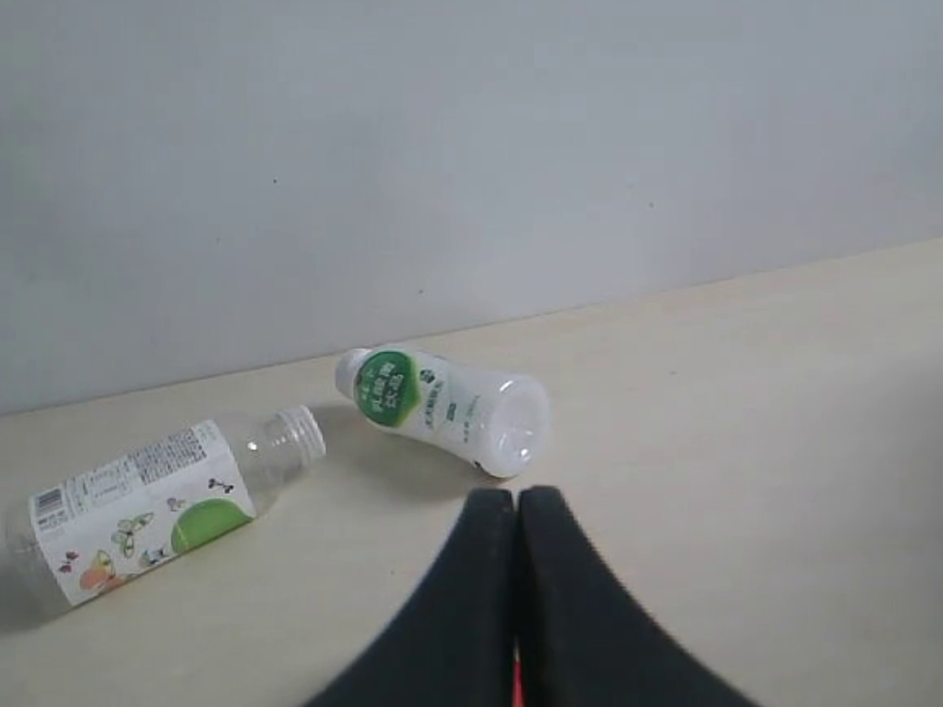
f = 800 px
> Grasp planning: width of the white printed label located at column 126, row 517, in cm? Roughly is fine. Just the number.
7
